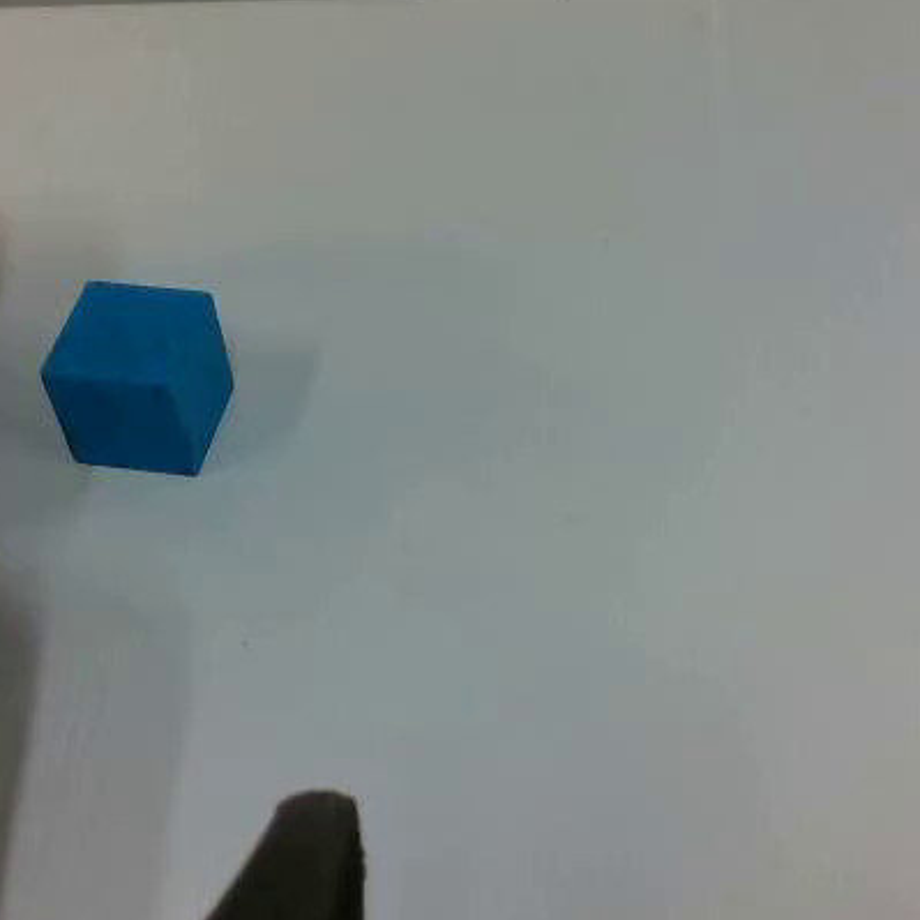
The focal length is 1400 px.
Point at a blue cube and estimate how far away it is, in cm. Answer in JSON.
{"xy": [139, 376], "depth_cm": 48.7}
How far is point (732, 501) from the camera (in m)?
0.50
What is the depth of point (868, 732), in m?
0.43
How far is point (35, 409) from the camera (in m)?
0.55
